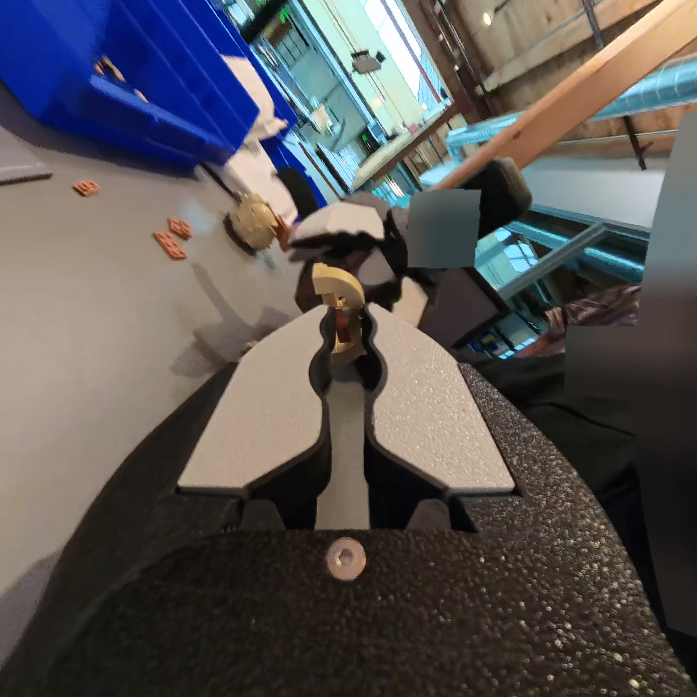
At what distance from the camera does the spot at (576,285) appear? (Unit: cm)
About 452.2 centimetres from the camera.

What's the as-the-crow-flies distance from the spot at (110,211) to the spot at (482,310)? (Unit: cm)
It's about 85.9 centimetres.

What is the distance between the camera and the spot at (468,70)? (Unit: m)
Estimated at 4.673 metres.

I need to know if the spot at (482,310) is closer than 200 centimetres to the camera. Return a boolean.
True

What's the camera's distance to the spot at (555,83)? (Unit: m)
Roughly 3.694 metres.

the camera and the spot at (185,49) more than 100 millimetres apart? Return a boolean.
True

